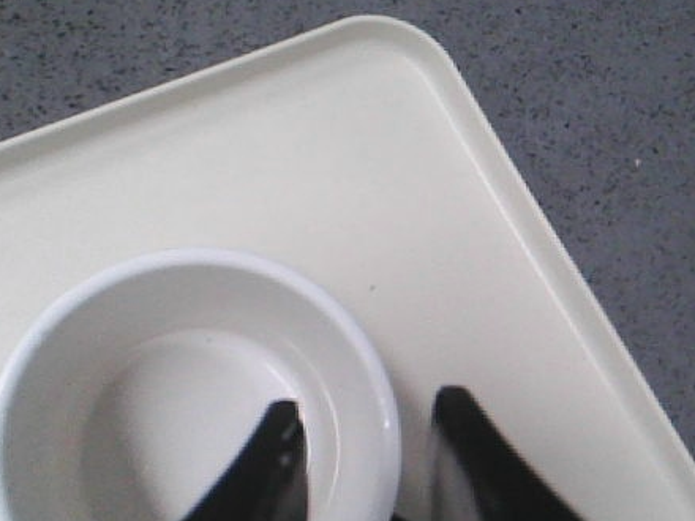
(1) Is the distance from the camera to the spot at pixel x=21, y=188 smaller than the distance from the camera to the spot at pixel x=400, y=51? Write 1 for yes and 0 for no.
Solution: 1
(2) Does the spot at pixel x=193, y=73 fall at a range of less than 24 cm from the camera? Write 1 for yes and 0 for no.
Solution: 0
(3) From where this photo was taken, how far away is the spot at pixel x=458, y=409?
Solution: That's 10.7 cm.
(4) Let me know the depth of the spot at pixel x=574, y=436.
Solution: Its depth is about 29.1 cm.
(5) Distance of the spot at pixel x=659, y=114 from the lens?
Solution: It's roughly 34.1 cm from the lens.
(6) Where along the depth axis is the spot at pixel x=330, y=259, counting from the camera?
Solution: Close to 29.1 cm.
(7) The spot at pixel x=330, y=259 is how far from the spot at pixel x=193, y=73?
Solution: Roughly 9.1 cm in a straight line.
